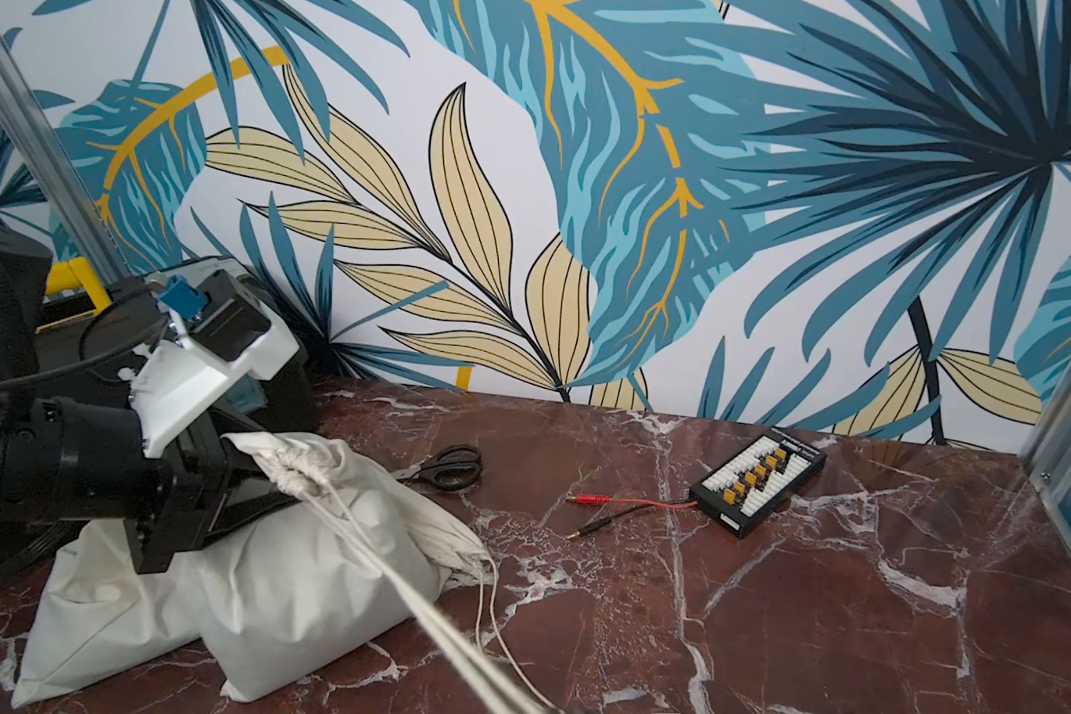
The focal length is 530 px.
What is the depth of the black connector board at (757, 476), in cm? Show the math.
Real size: about 6.7 cm
Edges: (737, 454), (781, 503)
Size in pixels = sqrt((781 - 737)^2 + (503 - 454)^2) = 66 px
Depth = focal length * real size / size in pixels = 530 * 6.7 / 66 = 53.8 cm
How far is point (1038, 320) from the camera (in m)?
0.52
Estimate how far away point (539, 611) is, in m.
0.47
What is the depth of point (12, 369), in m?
0.23
